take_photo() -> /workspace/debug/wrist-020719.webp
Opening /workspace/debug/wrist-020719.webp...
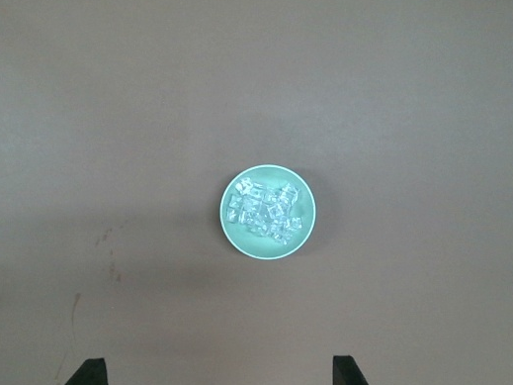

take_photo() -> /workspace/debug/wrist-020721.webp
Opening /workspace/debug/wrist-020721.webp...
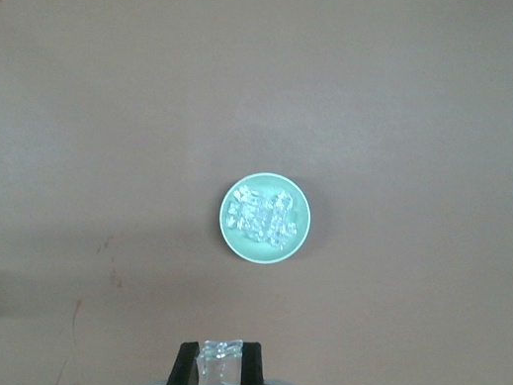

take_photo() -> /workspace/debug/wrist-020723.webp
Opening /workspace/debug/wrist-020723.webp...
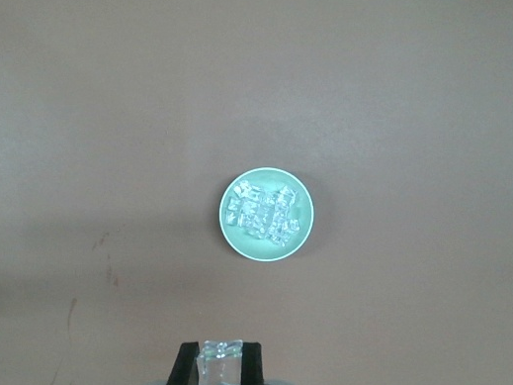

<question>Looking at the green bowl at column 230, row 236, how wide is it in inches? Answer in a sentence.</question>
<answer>For the green bowl at column 230, row 236, the width is 5.4 in.</answer>
